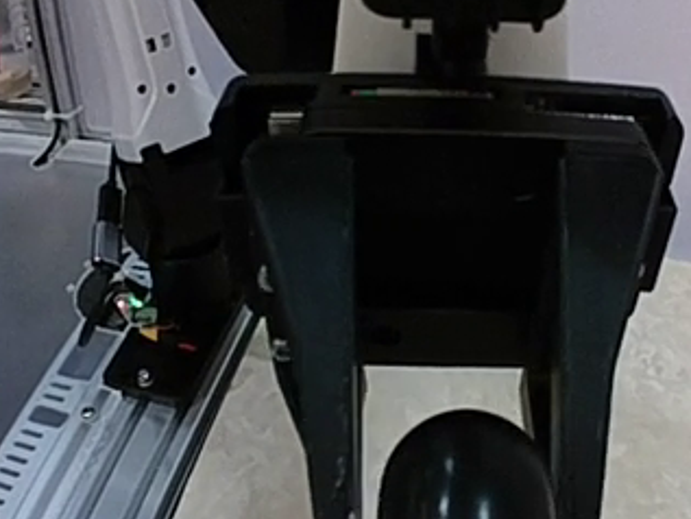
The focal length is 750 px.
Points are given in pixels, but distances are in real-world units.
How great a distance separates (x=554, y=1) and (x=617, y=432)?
1.373 ft

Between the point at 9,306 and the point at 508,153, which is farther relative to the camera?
the point at 9,306

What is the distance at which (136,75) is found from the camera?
1.392ft

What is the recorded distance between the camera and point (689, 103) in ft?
1.885

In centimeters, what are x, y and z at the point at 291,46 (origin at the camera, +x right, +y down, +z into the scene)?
(-2.0, -7.3, 24.9)

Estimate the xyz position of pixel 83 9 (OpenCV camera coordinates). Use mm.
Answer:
(-262, -245, 681)

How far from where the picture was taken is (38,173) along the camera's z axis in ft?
2.364

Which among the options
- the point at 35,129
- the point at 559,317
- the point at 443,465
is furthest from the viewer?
the point at 35,129

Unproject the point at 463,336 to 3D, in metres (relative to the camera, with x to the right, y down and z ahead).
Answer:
(0.027, 0.018, 0.172)

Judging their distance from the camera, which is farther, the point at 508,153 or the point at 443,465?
the point at 508,153

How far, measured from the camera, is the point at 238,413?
0.489 meters

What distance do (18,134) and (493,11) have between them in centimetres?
78.3

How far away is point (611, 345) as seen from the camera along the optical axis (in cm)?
11.5

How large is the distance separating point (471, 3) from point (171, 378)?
0.427 m

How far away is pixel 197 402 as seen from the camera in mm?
496

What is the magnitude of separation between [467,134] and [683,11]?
490 mm

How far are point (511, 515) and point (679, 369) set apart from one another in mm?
488

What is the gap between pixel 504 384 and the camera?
0.504 metres

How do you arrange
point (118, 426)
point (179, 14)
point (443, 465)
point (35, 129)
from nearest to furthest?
point (443, 465) → point (179, 14) → point (118, 426) → point (35, 129)

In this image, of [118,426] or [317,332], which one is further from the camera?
[118,426]

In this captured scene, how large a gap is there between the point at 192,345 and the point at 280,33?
31.4 centimetres

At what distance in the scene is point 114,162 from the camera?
0.467 meters

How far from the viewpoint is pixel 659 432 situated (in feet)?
1.535
